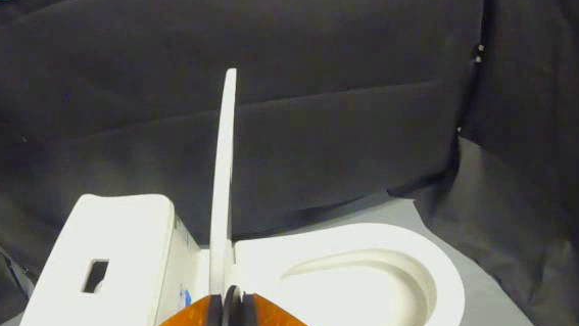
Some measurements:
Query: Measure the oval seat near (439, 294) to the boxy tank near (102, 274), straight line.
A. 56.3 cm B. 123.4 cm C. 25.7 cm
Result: A. 56.3 cm
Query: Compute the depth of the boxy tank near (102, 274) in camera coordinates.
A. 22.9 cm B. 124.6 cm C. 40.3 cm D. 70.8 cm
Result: C. 40.3 cm
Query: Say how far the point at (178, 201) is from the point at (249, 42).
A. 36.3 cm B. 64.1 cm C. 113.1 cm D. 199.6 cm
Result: B. 64.1 cm
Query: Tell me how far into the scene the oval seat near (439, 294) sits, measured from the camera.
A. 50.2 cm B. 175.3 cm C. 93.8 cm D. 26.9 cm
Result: A. 50.2 cm
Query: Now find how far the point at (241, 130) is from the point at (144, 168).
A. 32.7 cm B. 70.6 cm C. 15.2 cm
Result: A. 32.7 cm
